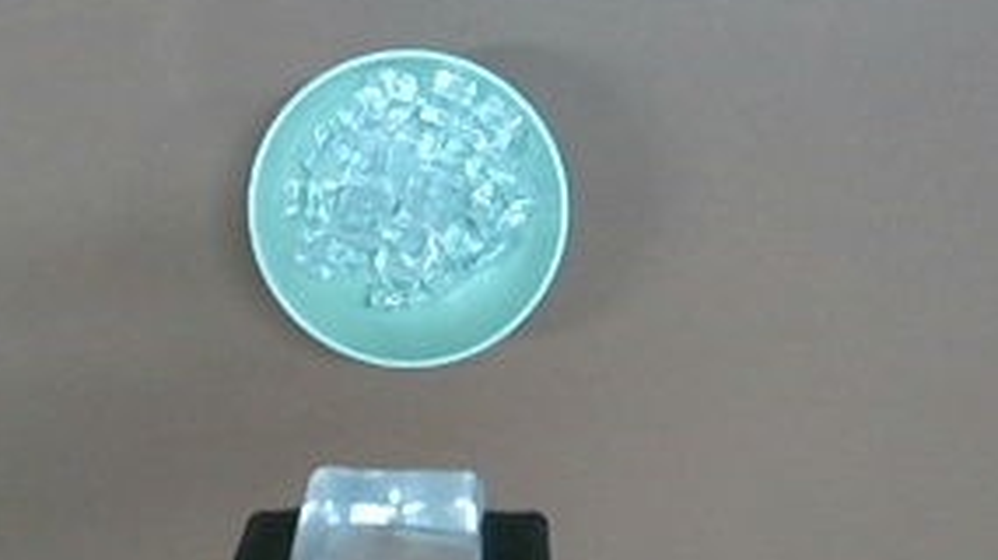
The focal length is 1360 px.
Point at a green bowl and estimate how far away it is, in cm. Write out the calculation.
Pixel: (425, 334)
Endpoints: (250, 208), (569, 208)
Size in the image = 569 - 250 = 319 px
Real size ≈ 13.6 cm
Distance = focal length × real size / size in the image = 1360 × 13.6 / 319 = 58.0 cm
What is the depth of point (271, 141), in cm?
56.4
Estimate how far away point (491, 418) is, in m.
0.626
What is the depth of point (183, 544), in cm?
63.2
